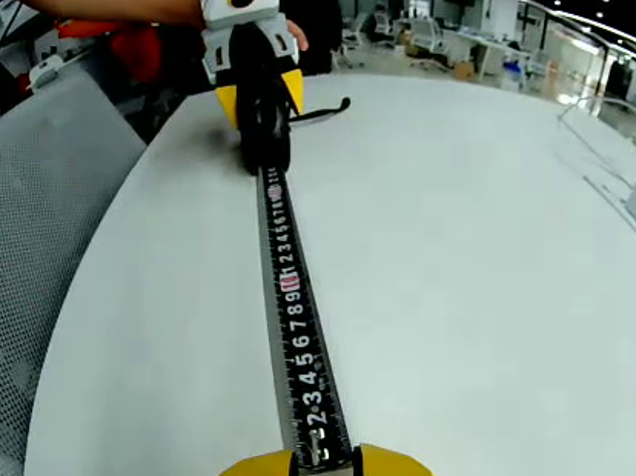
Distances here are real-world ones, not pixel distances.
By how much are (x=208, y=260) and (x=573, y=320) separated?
25.6 centimetres

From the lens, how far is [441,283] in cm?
19.4

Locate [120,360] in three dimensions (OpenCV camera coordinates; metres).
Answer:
(-0.116, 0.066, 0.154)

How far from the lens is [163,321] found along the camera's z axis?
175 mm

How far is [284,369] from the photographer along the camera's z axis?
0.499ft

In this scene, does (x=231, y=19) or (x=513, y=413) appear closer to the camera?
(x=513, y=413)

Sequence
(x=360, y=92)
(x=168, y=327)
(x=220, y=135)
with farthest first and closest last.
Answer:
(x=360, y=92)
(x=220, y=135)
(x=168, y=327)

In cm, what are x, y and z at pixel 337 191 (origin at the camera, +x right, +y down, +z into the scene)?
(1.6, -3.9, 27.0)

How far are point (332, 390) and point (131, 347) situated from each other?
0.12 m

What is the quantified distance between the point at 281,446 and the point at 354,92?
50.8cm

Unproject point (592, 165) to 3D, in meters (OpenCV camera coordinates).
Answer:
(0.429, -0.138, 0.374)

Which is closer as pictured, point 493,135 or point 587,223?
point 587,223

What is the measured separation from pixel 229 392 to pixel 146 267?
0.385 ft

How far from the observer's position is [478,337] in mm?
163

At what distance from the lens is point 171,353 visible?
159 millimetres

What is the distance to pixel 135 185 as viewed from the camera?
306 mm

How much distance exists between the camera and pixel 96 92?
326 millimetres

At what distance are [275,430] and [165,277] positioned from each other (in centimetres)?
12.8

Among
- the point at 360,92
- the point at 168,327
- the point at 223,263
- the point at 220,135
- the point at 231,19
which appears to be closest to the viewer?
the point at 168,327

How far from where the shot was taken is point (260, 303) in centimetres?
18.4

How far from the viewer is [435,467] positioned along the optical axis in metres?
0.11

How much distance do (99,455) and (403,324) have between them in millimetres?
182
